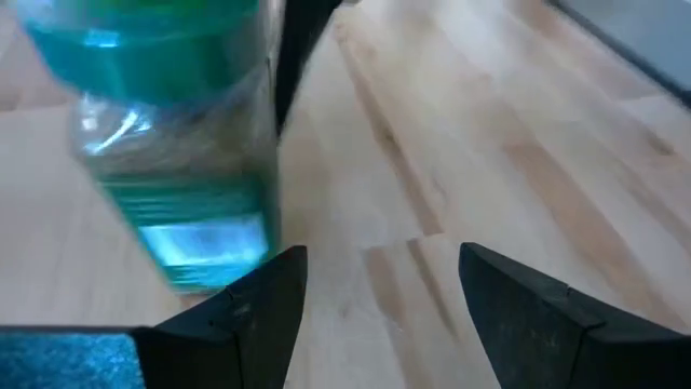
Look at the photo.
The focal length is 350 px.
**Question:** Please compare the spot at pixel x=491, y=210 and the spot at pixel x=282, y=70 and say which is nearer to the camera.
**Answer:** The spot at pixel x=282, y=70

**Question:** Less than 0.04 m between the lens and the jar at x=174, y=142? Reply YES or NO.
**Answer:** NO

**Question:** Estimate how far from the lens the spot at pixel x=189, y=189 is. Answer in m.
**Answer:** Around 0.085 m

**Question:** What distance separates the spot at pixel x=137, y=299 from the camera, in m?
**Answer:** Around 0.133 m

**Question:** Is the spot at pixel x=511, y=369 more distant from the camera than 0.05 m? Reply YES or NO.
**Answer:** YES

